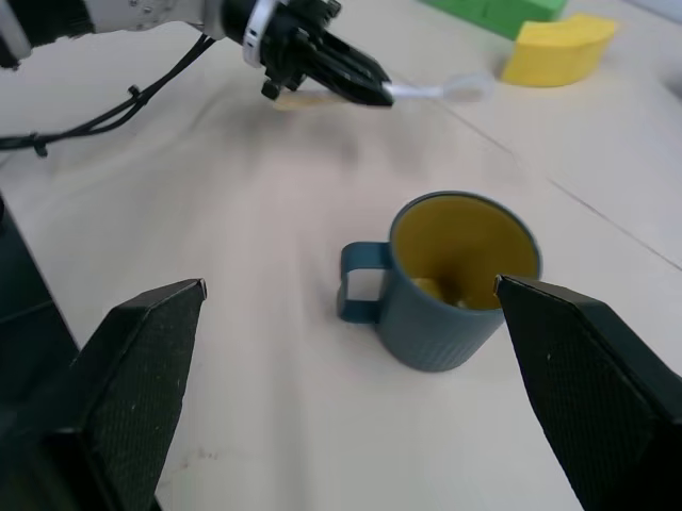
For pixel (x=229, y=282) versus pixel (x=473, y=200), the deeper object is pixel (x=229, y=282).
Pixel (x=350, y=318) has a depth from the camera of 28.0 centimetres.
In camera coordinates, pixel (x=155, y=180) has a depth of 34.9 centimetres.
In the depth comparison of pixel (x=234, y=282) and pixel (x=199, y=301), the closer one is pixel (x=199, y=301).
As far as I can tell, pixel (x=663, y=283) is 32.5 centimetres from the camera.
